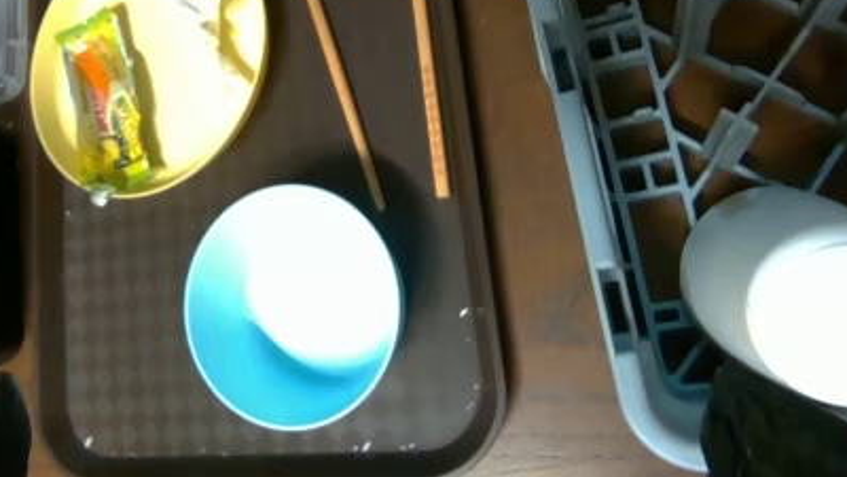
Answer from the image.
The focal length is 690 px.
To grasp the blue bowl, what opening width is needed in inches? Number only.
4.4
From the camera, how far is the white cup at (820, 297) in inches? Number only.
8.1
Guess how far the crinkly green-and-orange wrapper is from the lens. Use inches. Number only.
17.1
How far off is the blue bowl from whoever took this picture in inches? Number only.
15.0
